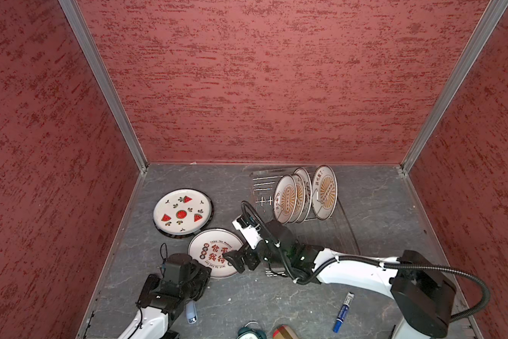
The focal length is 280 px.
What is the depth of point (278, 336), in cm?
76.9
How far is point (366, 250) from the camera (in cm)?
98.5
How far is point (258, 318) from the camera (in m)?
0.827
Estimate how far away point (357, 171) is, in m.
1.243
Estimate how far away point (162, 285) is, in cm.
67.0
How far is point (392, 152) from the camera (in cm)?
124.5
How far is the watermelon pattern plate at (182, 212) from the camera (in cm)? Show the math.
Opposite edges: (153, 212), (212, 212)
True size ≈ 22.1 cm
Size in pixels = 212 − 153 = 59 px
Distance from the camera = focal length × true size ÷ size in pixels = 280 × 22.1 ÷ 59 = 104.9 cm
